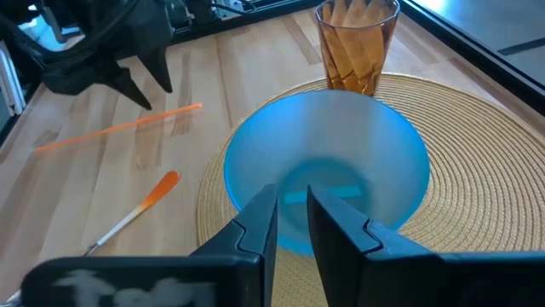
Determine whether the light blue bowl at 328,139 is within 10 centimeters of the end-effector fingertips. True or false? false
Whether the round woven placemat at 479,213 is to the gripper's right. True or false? true
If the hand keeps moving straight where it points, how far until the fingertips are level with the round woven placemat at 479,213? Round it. The round woven placemat at 479,213: 5 inches.
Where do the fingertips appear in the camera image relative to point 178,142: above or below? The fingertips appear below point 178,142 in the camera image.
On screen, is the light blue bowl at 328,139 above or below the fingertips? In the shot, the light blue bowl at 328,139 is above the fingertips.
